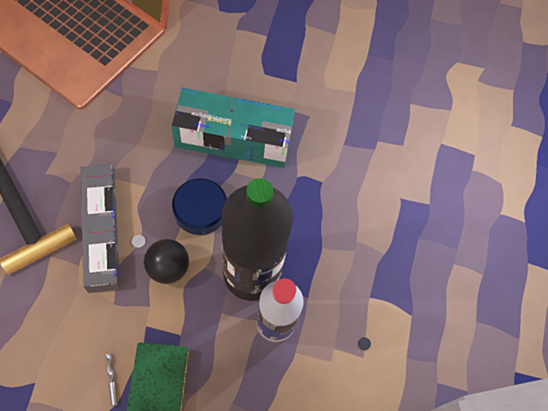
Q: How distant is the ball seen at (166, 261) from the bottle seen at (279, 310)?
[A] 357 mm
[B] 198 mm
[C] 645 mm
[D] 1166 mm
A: B
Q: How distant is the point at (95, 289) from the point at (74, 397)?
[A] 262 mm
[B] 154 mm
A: B
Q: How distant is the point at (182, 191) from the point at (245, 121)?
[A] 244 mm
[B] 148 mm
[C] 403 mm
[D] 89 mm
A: B
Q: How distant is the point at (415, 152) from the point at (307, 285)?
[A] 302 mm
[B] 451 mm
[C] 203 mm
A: A
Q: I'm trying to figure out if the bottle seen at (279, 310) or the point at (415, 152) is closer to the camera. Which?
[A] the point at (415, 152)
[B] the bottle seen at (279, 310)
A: B
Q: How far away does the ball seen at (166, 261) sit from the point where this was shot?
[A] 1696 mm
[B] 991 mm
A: B
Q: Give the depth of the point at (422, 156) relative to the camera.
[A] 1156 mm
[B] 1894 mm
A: A
